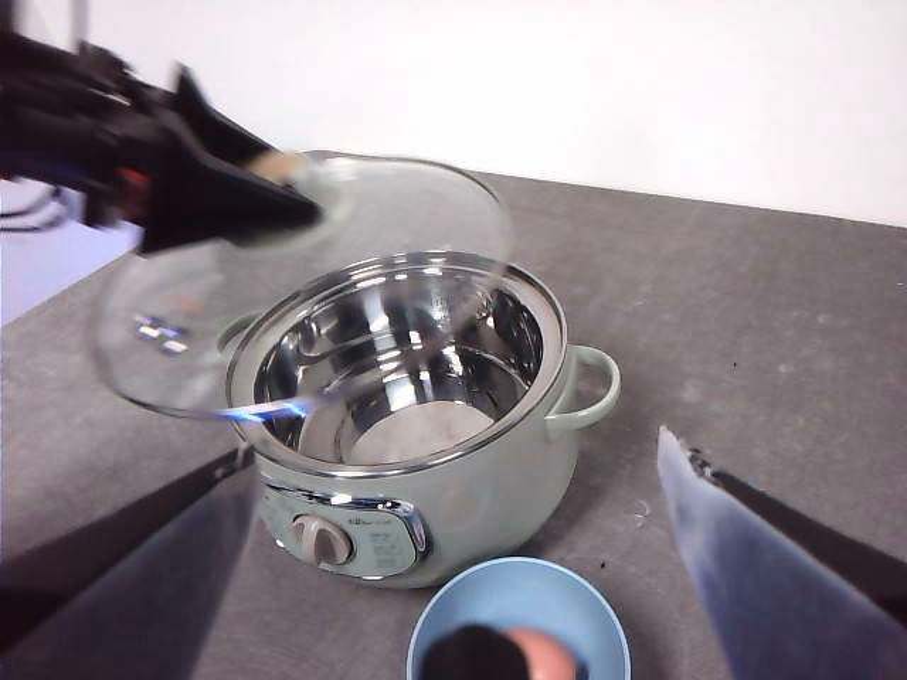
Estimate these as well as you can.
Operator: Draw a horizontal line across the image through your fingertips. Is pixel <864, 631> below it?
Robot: yes
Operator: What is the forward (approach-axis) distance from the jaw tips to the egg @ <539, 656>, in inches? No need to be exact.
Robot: 7
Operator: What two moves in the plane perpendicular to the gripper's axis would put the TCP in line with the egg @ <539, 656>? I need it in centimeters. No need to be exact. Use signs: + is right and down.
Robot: [4, 24]
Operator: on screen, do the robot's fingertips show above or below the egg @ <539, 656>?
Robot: above
